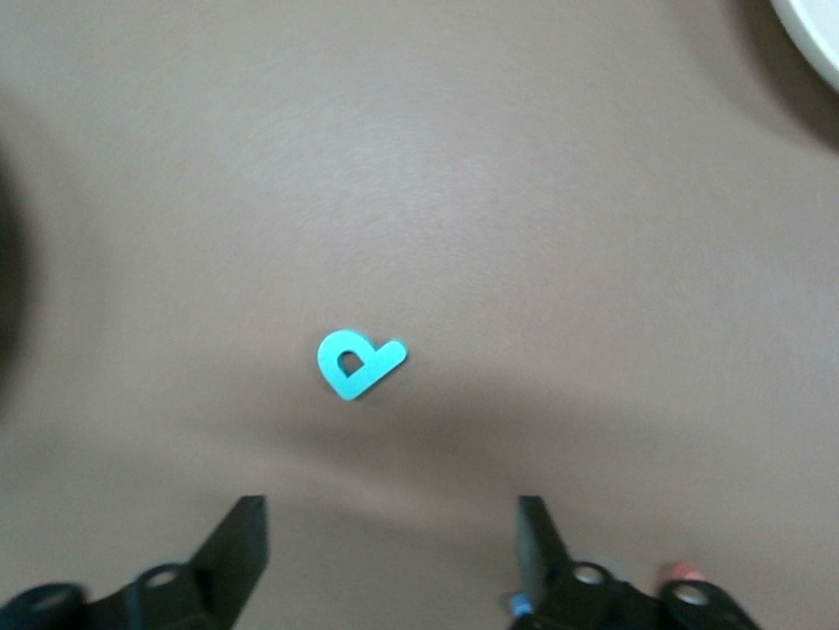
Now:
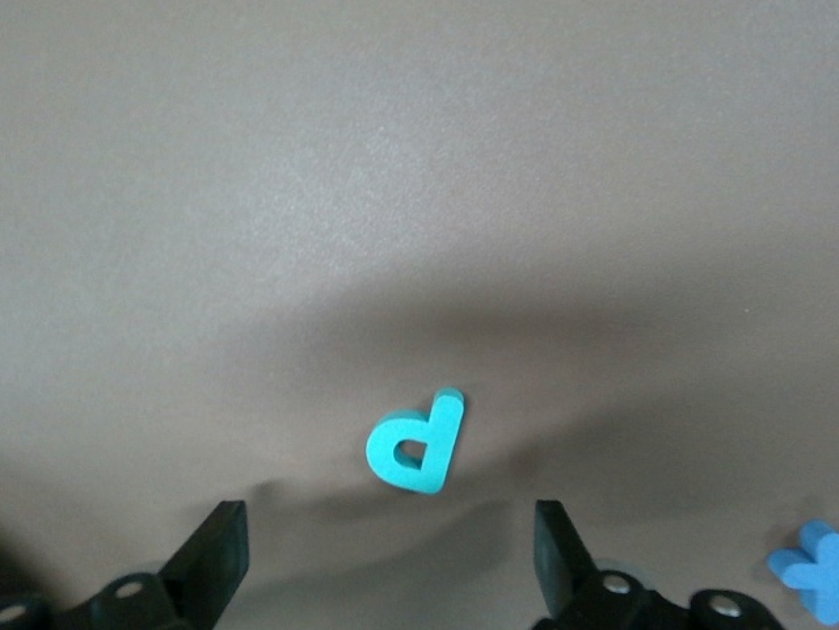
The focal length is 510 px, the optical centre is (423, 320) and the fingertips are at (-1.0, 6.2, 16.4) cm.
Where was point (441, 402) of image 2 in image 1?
[392, 345]
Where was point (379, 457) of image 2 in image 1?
[326, 352]
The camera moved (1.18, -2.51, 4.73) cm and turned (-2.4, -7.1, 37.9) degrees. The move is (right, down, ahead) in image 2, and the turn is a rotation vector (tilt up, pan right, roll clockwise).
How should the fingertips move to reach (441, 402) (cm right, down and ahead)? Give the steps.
Same point in image 1: (392, 345)
Lens distortion: small
With the camera's turn undone = (392, 345) rotated by (2.4, 7.1, -37.9) degrees = (466, 319)
Parallax in y = 319 - 402 = -83 px
Pixels from centre = 319 - 320 = -1 px
Depth = (focal length × move down - pixels from centre × move ahead) / parallax = (510 × (-2.51) - (-1) × 4.73) / (-83) = (-1280.1 - (-4.73)) / (-83) = -1275.37 / (-83) = 15.4 cm
Right of the camera = (x - centre x) × depth / focal length = (441 - 423) × 15.4 / 510 = 0.5 cm
Down from the camera = (y - centre y) × depth / focal length = (402 - 320) × 15.4 / 510 = 2.5 cm
From the fingertips = (right, down, depth) - fingertips = (0.5, 2.5, 15.4) - (-1.0, 6.2, 16.4) = (1.5, -3.7, -1.0) cm
Between the fingers? no
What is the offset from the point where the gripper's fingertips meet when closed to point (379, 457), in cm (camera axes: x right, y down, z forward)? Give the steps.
Same point in image 1: (326, 352)
Lens distortion: small
With the camera's turn undone = (326, 352) rotated by (2.4, 7.1, -37.9) degrees = (419, 364)
Parallax in y = 364 - 457 = -93 px
Pixels from centre = 364 - 320 = 44 px
Depth = (focal length × move down - pixels from centre × move ahead) / parallax = (510 × (-2.51) - 44 × 4.73) / (-93) = (-1280.1 - 208.12) / (-93) = -1488.22 / (-93) = 16.0 cm
Right of the camera = (x - centre x) × depth / focal length = (379 - 423) × 16.0 / 510 = -1.4 cm
Down from the camera = (y - centre y) × depth / focal length = (457 - 320) × 16.0 / 510 = 4.3 cm
From the fingertips = (right, down, depth) - fingertips = (-1.4, 4.3, 16.0) - (-1.0, 6.2, 16.4) = (-0.4, -1.9, -0.4) cm
Between the fingers? no
